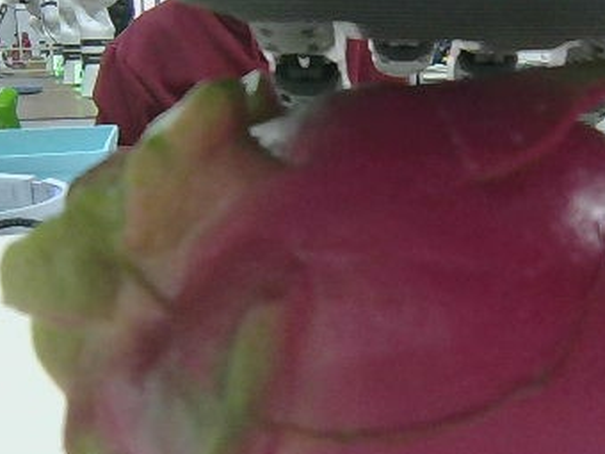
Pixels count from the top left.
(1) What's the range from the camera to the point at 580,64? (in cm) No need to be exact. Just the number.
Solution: 11
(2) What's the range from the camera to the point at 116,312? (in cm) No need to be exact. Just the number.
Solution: 11
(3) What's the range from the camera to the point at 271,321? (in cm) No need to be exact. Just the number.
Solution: 10
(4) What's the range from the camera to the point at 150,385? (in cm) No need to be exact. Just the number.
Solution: 11
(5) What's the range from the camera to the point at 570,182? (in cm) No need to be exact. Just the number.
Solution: 10
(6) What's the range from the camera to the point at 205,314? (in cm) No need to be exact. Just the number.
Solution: 10
